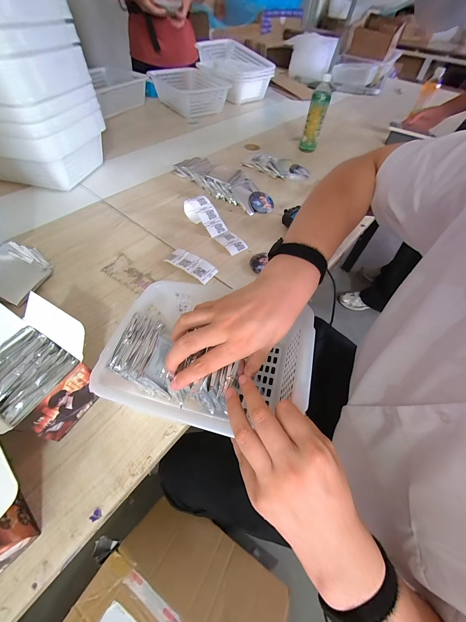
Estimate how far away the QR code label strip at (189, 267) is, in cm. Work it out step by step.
Opposite edges: (171, 252), (213, 277)
Physical size ~ 10.6 cm
Size in pixels = sqrt((213 - 171)**2 + (277 - 252)**2) = 49 px
Focal length ~ 240 px
Distance = focal length * physical size / size in pixels = 240 * 10.6 / 49 = 51.9 cm
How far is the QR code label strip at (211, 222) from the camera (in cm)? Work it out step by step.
Opposite edges: (190, 199), (236, 254)
Physical size ~ 18.0 cm
Size in pixels = sqrt((236 - 190)**2 + (254 - 199)**2) = 72 px
Distance = focal length * physical size / size in pixels = 240 * 18.0 / 72 = 60.0 cm
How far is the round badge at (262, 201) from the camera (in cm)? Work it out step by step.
Opposite edges: (248, 203), (273, 203)
Physical size ~ 7.0 cm
Size in pixels = 273 - 248 = 25 px
Distance = focal length * physical size / size in pixels = 240 * 7.0 / 25 = 67.2 cm
